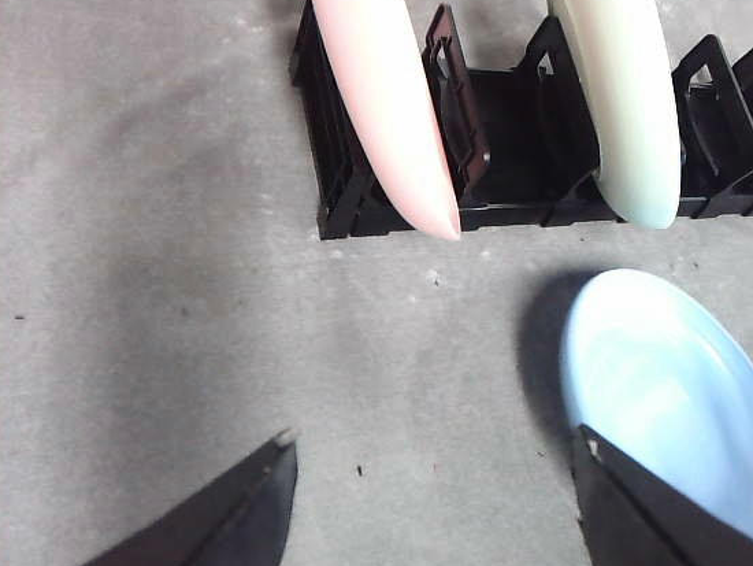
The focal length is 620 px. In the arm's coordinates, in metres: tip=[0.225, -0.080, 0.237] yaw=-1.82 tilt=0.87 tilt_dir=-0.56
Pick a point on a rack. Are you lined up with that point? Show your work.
Rack: pixel (522, 145)
Going straight down, the gripper lands at: (291, 543)
Gap right in the picture ≈ 0.128 m
Gap up in the picture ≈ 0.252 m
Picture right, in the arm's axes = (cos(yaw), sin(yaw)) = (cos(-1.82), sin(-1.82)) = (-0.247, -0.969)
Picture up, in the arm's axes = (-sin(yaw), cos(yaw)) = (0.969, -0.247)
Move = gap right * picture right + gap up * picture up = 0.128 * (-0.247, -0.969) + 0.252 * (0.969, -0.247) = (0.213, -0.186) m
Goal = tip + move = (0.225, -0.080) + (0.213, -0.186) = (0.438, -0.266) m
Distance to move = sqrt(0.213^2 + (-0.186)^2) = 0.283 m
Lined up (within 0.02 m)? 0.283 >= 0.02, so no
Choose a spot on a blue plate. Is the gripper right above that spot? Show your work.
Blue plate: pixel (659, 378)
Going straight down, the gripper lands at: (291, 543)
Gap right in the picture ≈ 0.237 m
Gap up in the picture ≈ 0.109 m
Picture right, in the arm's axes = (cos(yaw), sin(yaw)) = (cos(-1.82), sin(-1.82)) = (-0.247, -0.969)
Picture up, in the arm's axes = (-sin(yaw), cos(yaw)) = (0.969, -0.247)
Move = gap right * picture right + gap up * picture up = 0.237 * (-0.247, -0.969) + 0.109 * (0.969, -0.247) = (0.047, -0.257) m
Goal = tip + move = (0.225, -0.080) + (0.047, -0.257) = (0.272, -0.337) m
Distance to move = sqrt(0.047^2 + (-0.257)^2) = 0.261 m
Lined up (within 0.02 m)? 0.261 >= 0.02, so no
